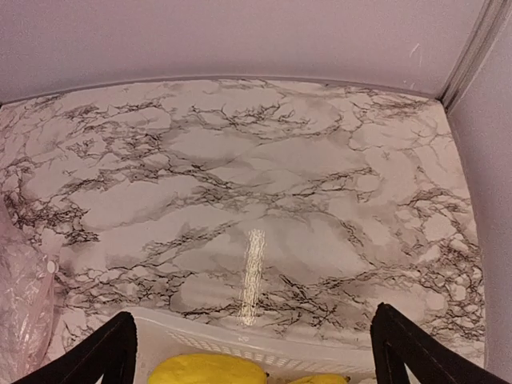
Query: what's the x/y/z offset of the food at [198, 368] from the fingertips in millimetres? camera axes: x right, y down, z forward
Result: (-52, 123, 136)
